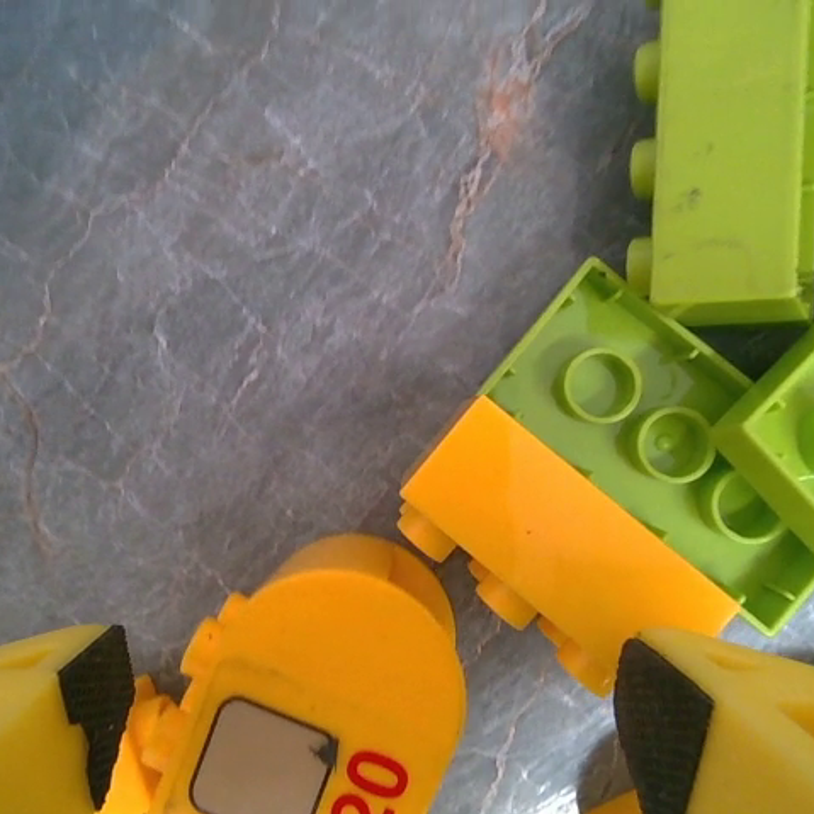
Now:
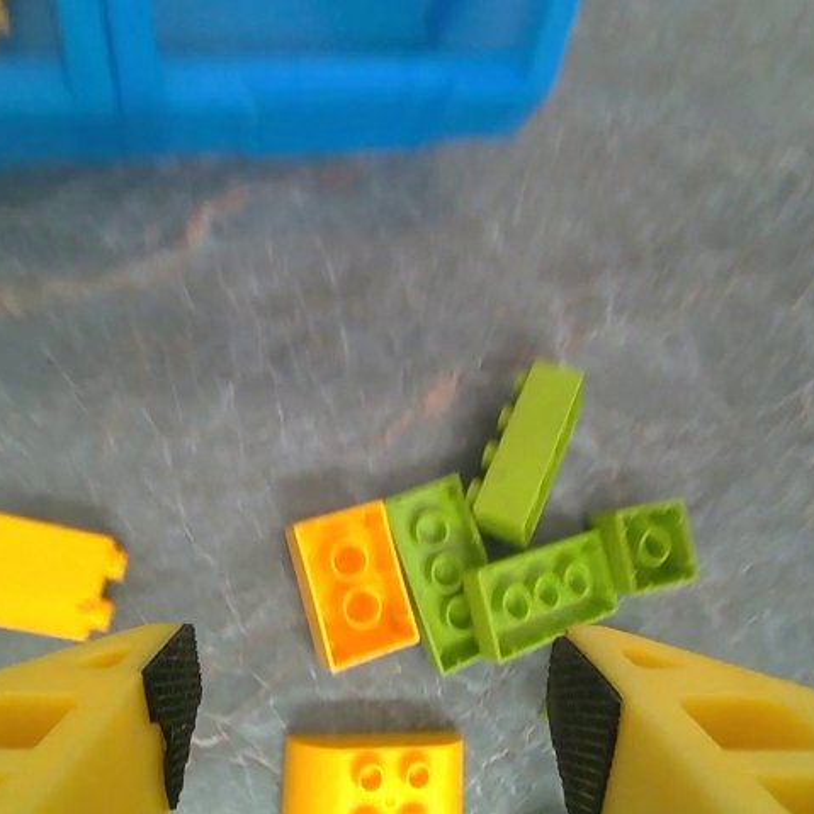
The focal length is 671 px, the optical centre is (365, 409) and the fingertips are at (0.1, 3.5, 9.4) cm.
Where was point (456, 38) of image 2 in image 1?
out of view
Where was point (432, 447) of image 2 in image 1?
[549, 202]
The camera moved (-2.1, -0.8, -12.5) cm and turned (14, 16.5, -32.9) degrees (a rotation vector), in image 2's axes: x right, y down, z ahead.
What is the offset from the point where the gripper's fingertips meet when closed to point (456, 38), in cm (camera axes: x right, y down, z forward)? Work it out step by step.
Match in image 1: out of view, so can't triangulate
Depth by eye ≈ 27.8 cm
Right of the camera = (x - centre x) × depth / focal length = (456 - 365) × 27.8 / 671 = 3.8 cm
Down from the camera = (y - centre y) × depth / focal length = (38 - 409) × 27.8 / 671 = -15.4 cm
From the fingertips = (right, down, depth) - fingertips = (3.8, -15.4, 27.8) - (0.1, 3.5, 9.4) = (3.7, -18.9, 18.4) cm
Between the fingers? no
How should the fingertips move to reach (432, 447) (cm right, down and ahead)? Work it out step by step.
Match in image 1: (549, 202)
Lens distortion: small
Without the rotation = (549, 202) rotated by (-14, -16.5, 32.9) degrees = (390, 440)
Shift in x = 390 - 432 = -42 px
Pixels from centre = 390 - 365 = 25 px
Depth = (focal length × move right - pixels from centre × move ahead) / shift = (671 × (-2.1) - 25 × (-12.5)) / (-42) = (-1409.1 - (-312.5)) / (-42) = -1096.6 / (-42) = 26.1 cm
Right of the camera = (x - centre x) × depth / focal length = (432 - 365) × 26.1 / 671 = 2.6 cm
Down from the camera = (y - centre y) × depth / focal length = (447 - 409) × 26.1 / 671 = 1.5 cm
From the fingertips = (right, down, depth) - fingertips = (2.6, 1.5, 26.1) - (0.1, 3.5, 9.4) = (2.5, -2.0, 16.7) cm
Between the fingers? no
